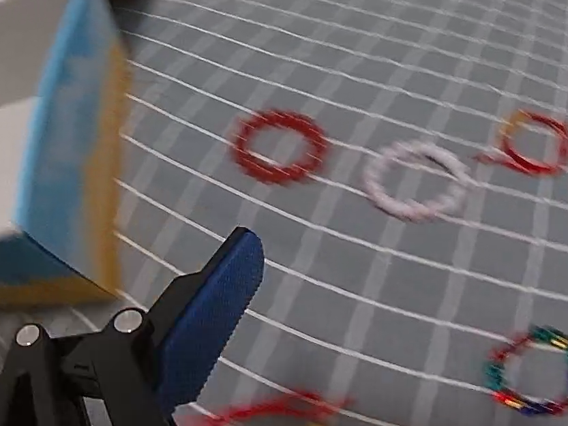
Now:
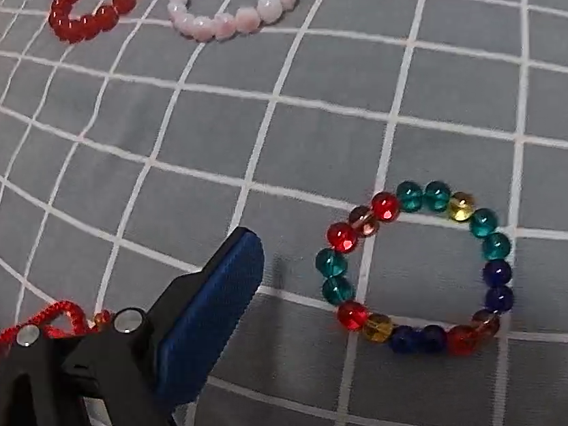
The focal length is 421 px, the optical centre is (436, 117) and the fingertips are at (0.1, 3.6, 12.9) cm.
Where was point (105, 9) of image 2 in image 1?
[296, 163]
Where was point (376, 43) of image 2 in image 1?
[520, 240]
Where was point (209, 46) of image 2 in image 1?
[409, 225]
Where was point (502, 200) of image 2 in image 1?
out of view
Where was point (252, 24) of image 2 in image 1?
[440, 215]
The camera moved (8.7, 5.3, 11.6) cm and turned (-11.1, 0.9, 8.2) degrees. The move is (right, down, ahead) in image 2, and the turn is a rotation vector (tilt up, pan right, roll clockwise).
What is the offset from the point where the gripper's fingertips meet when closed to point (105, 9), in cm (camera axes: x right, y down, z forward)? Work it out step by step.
Match in image 1: (296, 163)
Lens distortion: too large to triangulate
Depth by eye ≈ 17.6 cm
Right of the camera ≈ -18.6 cm
Down from the camera ≈ -6.0 cm
From the fingertips = (right, down, depth) - fingertips = (-18.6, -6.0, 17.6) - (0.1, 3.6, 12.9) = (-18.7, -9.6, 4.7) cm
Between the fingers? no
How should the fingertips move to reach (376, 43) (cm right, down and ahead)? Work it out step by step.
Match in image 1: (520, 240)
Lens distortion: small
With the camera's turn undone = (520, 240) rotated by (11.1, -0.9, -8.2) degrees = (521, 143)
Shift in x = 521 - 376 = 145 px
Pixels from centre = 521 - 436 = 85 px
Depth = (focal length * move right - pixels from centre * move ahead) / shift = (421 * 8.7 - 85 * 11.6) / 145 = (3662.7 - 986) / 145 = 2676.7 / 145 = 18.5 cm
Right of the camera = (x - centre x) * depth / focal length = (376 - 436) * 18.5 / 421 = -2.6 cm
Down from the camera = (y - centre y) * depth / focal length = (43 - 117) * 18.5 / 421 = -3.3 cm
From the fingertips = (right, down, depth) - fingertips = (-2.6, -3.3, 18.5) - (0.1, 3.6, 12.9) = (-2.7, -6.9, 5.6) cm
Between the fingers? no
